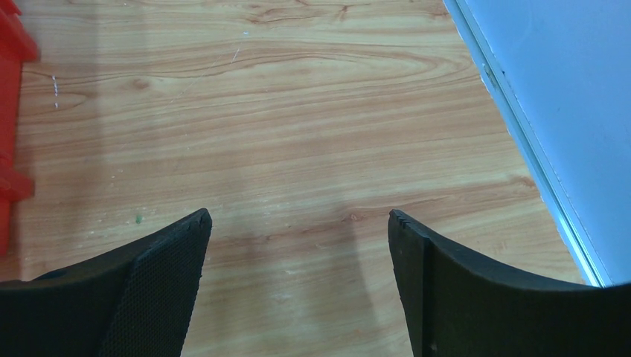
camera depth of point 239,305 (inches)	6.6
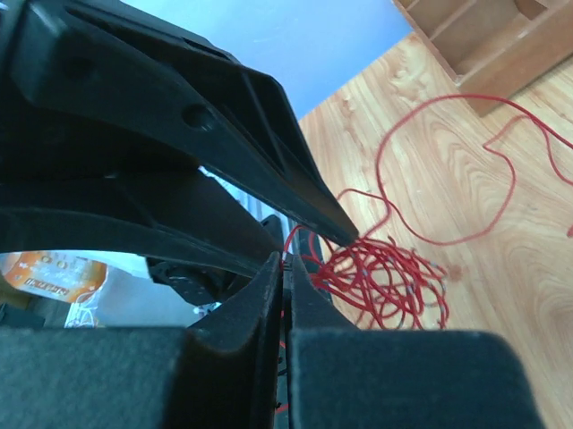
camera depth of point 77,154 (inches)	5.1
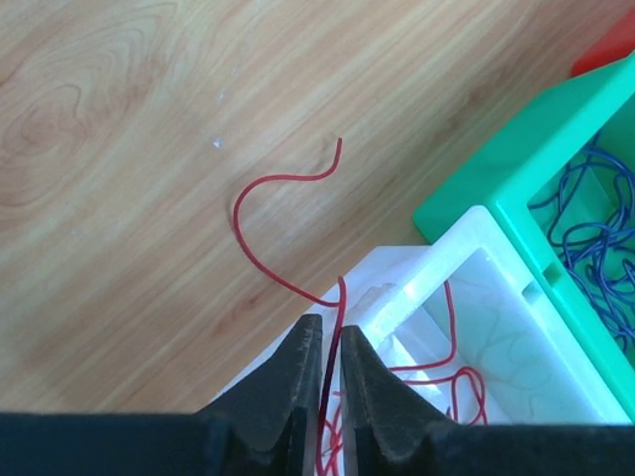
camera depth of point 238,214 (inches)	8.7
